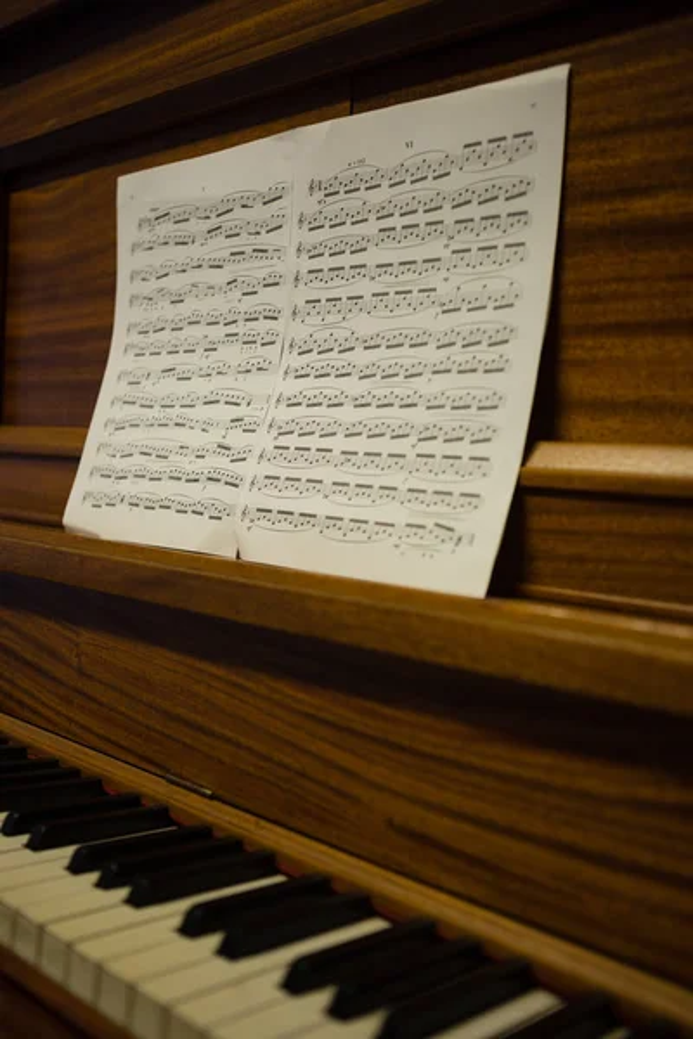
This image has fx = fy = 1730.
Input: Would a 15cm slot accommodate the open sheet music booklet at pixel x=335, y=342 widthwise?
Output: no
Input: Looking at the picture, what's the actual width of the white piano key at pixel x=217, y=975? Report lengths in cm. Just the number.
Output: 2.1
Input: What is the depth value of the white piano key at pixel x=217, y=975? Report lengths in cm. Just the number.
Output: 75.6
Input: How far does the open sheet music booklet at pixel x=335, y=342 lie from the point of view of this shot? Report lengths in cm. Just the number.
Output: 96.1
